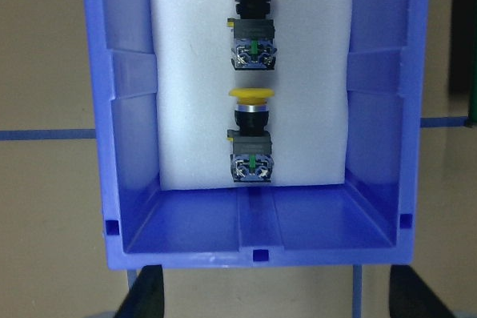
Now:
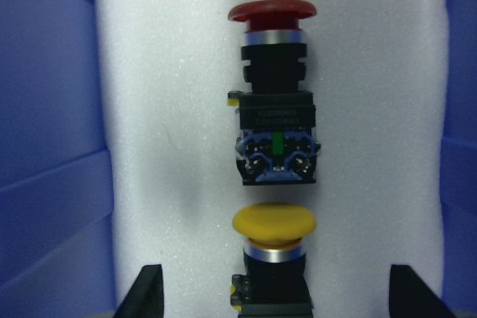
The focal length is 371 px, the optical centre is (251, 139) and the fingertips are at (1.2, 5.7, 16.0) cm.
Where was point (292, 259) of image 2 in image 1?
[261, 111]
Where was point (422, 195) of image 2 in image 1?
[336, 86]
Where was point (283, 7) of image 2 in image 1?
out of view
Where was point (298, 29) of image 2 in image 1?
out of view
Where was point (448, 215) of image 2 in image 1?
[351, 98]
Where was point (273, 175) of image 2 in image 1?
[251, 65]
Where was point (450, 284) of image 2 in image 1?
[350, 137]
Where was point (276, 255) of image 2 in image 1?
[252, 108]
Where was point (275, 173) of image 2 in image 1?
[252, 64]
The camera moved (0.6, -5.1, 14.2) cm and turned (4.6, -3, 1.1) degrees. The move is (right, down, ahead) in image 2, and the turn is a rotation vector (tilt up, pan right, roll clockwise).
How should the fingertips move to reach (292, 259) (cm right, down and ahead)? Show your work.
Same point in image 1: (261, 111)
Lens distortion: small
Corrected for the turn = (261, 111) rotated by (-4.6, 3, -1.1) degrees = (280, 140)
Parallax in y = 140 - 259 = -119 px
Pixels from centre = 140 - 139 = 1 px
Depth = (focal length * move down - pixels from centre * move ahead) / parallax = (371 * (-5.1) - 1 * 14.2) / (-119) = (-1892.1 - 14.2) / (-119) = -1906.3 / (-119) = 16.0 cm
Right of the camera = (x - centre x) * depth / focal length = (292 - 251) * 16.0 / 371 = 1.8 cm
Down from the camera = (y - centre y) * depth / focal length = (259 - 139) * 16.0 / 371 = 5.2 cm
Offset = (right, down, depth) - fingertips = (1.8, 5.2, 16.0) - (1.2, 5.7, 16.0) = (0.6, -0.5, 0.0) cm
Between the fingers? yes
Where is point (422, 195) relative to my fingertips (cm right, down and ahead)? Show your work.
Same point in image 1: (336, 86)
Lens distortion: small
Corrected for the turn = (336, 86) rotated by (-4.6, 3, -1.1) degrees = (355, 114)
Parallax in y = 114 - 195 = -81 px
Pixels from centre = 114 - 139 = -25 px
Depth = (focal length * move down - pixels from centre * move ahead) / parallax = (371 * (-5.1) - (-25) * 14.2) / (-81) = (-1892.1 - (-355)) / (-81) = -1537.1 / (-81) = 19.0 cm
Right of the camera = (x - centre x) * depth / focal length = (422 - 251) * 19.0 / 371 = 8.8 cm
Down from the camera = (y - centre y) * depth / focal length = (195 - 139) * 19.0 / 371 = 2.9 cm
Offset = (right, down, depth) - fingertips = (8.8, 2.9, 19.0) - (1.2, 5.7, 16.0) = (7.6, -2.8, 3.0) cm
Between the fingers? no
